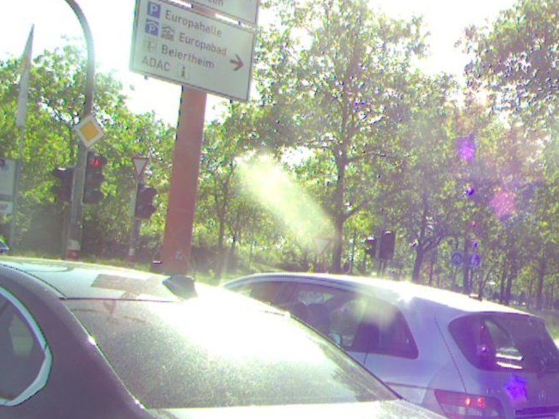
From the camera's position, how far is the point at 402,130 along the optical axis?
37.2 meters

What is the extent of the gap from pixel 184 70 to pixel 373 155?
22.7 m

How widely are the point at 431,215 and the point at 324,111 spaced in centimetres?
1654

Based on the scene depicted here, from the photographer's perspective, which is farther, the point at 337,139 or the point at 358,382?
the point at 337,139

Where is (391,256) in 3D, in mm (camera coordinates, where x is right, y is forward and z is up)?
(2967, 22391, -1155)

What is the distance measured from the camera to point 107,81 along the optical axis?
43.2 metres

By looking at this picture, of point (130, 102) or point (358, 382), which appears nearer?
point (358, 382)

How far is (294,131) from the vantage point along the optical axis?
34.8 meters

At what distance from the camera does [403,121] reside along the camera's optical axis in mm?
33834

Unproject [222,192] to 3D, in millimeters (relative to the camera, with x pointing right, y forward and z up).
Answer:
(-3635, 62104, 1051)

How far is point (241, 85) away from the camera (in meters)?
14.5

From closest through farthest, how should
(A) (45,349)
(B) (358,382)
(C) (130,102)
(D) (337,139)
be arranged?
(A) (45,349), (B) (358,382), (D) (337,139), (C) (130,102)

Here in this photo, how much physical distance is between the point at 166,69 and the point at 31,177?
103 ft

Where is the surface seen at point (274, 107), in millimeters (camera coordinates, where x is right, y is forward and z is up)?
(-36, 35281, 3837)

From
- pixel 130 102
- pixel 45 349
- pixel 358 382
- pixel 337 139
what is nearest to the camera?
pixel 45 349

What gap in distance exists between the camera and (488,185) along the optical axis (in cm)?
3023

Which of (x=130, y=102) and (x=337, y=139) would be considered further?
(x=130, y=102)

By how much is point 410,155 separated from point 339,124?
3.54 metres

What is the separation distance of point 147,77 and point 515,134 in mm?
18635

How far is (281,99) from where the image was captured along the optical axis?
35.9m

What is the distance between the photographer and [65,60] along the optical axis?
43.7 metres

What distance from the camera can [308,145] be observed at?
34765 mm

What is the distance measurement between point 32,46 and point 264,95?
10484mm
